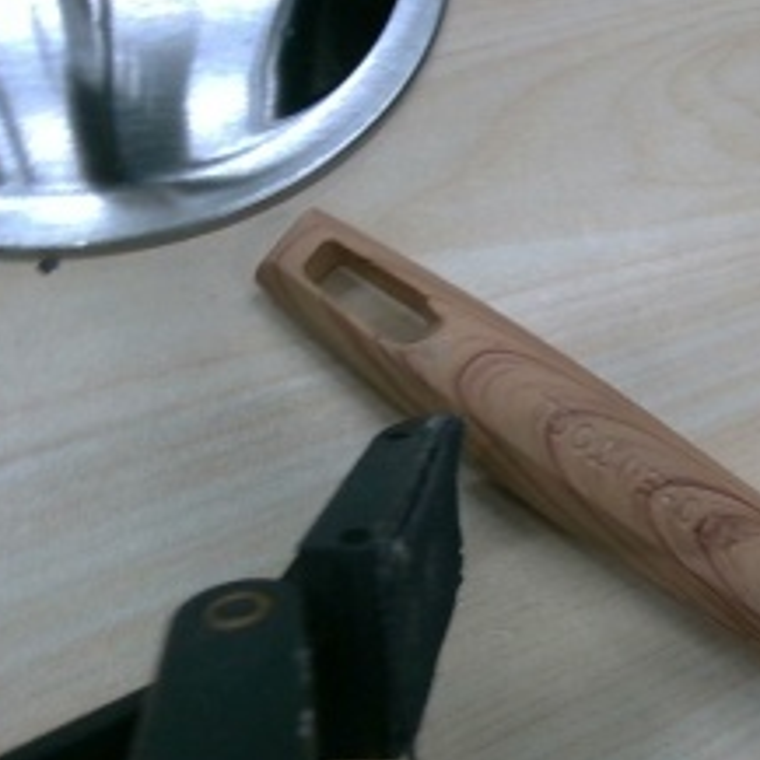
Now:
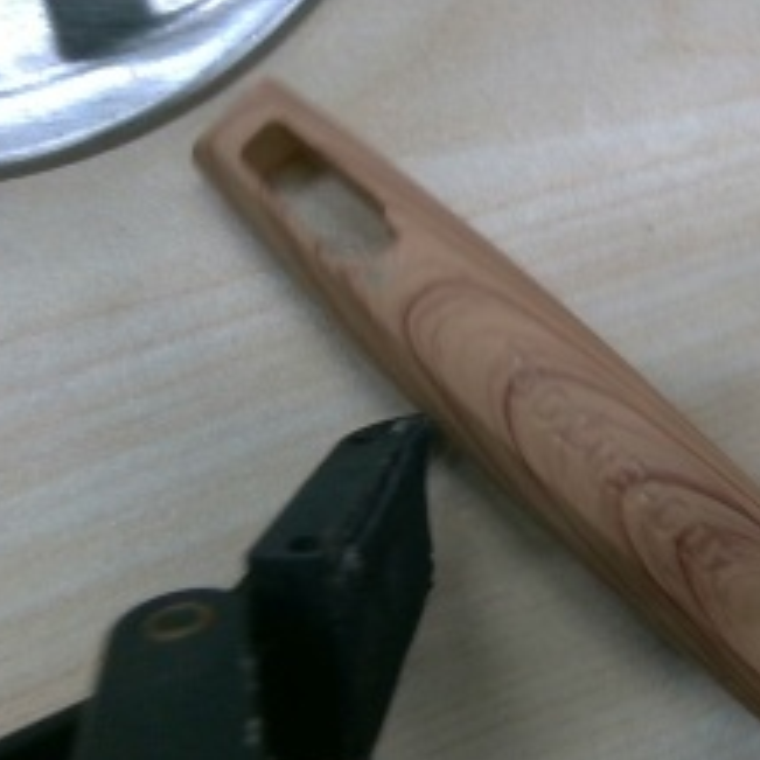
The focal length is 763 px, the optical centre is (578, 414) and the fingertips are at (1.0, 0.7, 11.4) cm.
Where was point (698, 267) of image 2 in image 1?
[673, 340]
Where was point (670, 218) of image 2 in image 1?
[650, 303]
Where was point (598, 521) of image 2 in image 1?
[631, 522]
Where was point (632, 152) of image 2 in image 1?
[618, 252]
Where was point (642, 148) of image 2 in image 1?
[626, 250]
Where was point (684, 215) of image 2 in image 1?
[660, 301]
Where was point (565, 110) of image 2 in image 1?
[567, 219]
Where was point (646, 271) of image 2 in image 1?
[634, 342]
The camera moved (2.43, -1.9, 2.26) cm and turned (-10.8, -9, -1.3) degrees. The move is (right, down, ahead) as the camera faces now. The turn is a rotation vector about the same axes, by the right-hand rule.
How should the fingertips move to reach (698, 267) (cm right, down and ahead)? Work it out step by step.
In image 1: (673, 340)
Lens distortion: small
With the camera's turn undone = (673, 340) rotated by (10.8, 9, 1.3) degrees = (808, 189)
Disparity in x = 808 - 698 = 110 px
Pixels from centre = 808 - 578 = 230 px
Depth = (focal length * move right - pixels from centre * move ahead) / disparity = (763 * 2.43 - 230 * 2.26) / 110 = (1854.09 - 519.8) / 110 = 1334.29 / 110 = 12.1 cm
Right of the camera = (x - centre x) * depth / focal length = (698 - 578) * 12.1 / 763 = 1.9 cm
Down from the camera = (y - centre y) * depth / focal length = (267 - 414) * 12.1 / 763 = -2.3 cm
From the fingertips = (right, down, depth) - fingertips = (1.9, -2.3, 12.1) - (1.0, 0.7, 11.4) = (0.9, -3.0, 0.7) cm
Is that point where the fingertips would close? no
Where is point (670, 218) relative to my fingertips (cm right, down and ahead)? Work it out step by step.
In image 1: (650, 303)
Lens distortion: small
With the camera's turn undone = (650, 303) rotated by (10.8, 9, 1.3) degrees = (785, 148)
Disparity in x = 785 - 670 = 115 px
Pixels from centre = 785 - 578 = 207 px
Depth = (focal length * move right - pixels from centre * move ahead) / disparity = (763 * 2.43 - 207 * 2.26) / 115 = (1854.09 - 467.82) / 115 = 1386.27 / 115 = 12.1 cm
Right of the camera = (x - centre x) * depth / focal length = (670 - 578) * 12.1 / 763 = 1.5 cm
Down from the camera = (y - centre y) * depth / focal length = (218 - 414) * 12.1 / 763 = -3.1 cm
From the fingertips = (right, down, depth) - fingertips = (1.5, -3.1, 12.1) - (1.0, 0.7, 11.4) = (0.5, -3.8, 0.7) cm
Is that point where the fingertips would close? no
